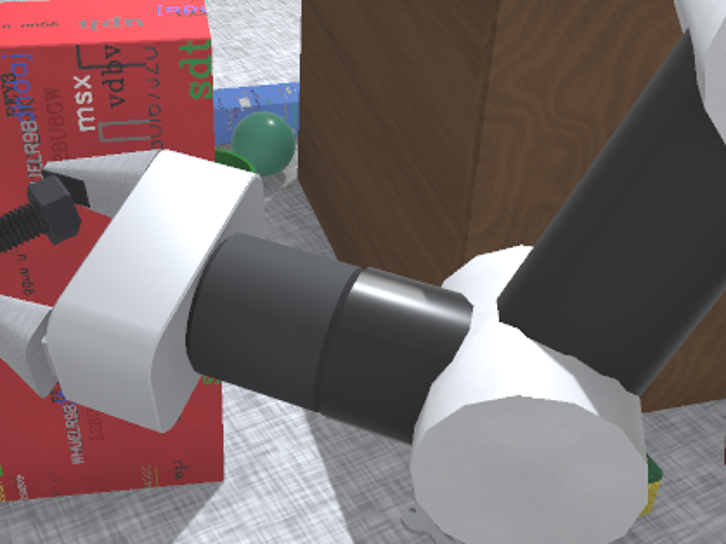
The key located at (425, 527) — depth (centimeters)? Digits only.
60.8
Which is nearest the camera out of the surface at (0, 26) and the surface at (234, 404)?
surface at (0, 26)
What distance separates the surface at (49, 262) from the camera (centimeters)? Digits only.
51.4
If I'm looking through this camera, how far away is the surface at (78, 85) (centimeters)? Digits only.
46.2
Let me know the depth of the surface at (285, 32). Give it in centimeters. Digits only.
118.1
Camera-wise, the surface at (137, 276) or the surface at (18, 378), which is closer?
surface at (137, 276)
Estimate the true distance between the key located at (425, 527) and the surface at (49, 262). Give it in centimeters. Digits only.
26.3
